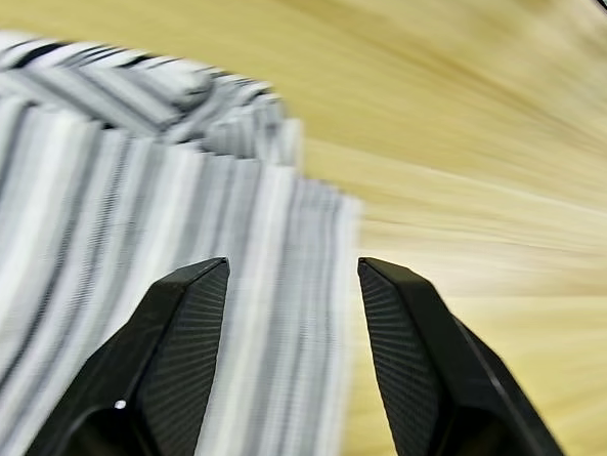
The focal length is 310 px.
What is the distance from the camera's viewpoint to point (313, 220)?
0.167 meters

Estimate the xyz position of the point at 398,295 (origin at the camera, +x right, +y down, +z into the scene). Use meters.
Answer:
(0.021, 0.015, 0.070)

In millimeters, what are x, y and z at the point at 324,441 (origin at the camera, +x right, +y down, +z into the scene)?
(10, 95, 133)

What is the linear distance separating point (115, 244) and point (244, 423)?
0.090 meters

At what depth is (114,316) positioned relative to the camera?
116 mm

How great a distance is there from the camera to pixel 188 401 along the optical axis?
0.217ft

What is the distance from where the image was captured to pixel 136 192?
133 mm

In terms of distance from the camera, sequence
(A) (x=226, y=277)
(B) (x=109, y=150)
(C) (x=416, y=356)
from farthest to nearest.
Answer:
(B) (x=109, y=150) → (A) (x=226, y=277) → (C) (x=416, y=356)

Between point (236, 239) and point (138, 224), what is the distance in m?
0.042

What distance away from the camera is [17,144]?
11.9 centimetres

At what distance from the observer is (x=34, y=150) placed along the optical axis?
0.396 ft

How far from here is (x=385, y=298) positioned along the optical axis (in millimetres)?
75

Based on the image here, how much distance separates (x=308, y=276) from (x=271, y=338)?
0.035 meters

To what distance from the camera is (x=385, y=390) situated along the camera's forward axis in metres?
0.075

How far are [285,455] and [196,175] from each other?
0.424 ft

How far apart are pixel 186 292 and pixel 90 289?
7.2 centimetres

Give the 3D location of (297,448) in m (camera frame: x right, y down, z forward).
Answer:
(-0.003, 0.094, 0.128)

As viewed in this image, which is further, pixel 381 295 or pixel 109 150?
pixel 109 150

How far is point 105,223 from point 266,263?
0.227 feet

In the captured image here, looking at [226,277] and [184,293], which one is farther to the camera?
[226,277]

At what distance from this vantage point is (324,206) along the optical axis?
0.173 meters

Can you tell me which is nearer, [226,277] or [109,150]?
[226,277]

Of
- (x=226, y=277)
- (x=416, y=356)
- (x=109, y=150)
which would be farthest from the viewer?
(x=109, y=150)
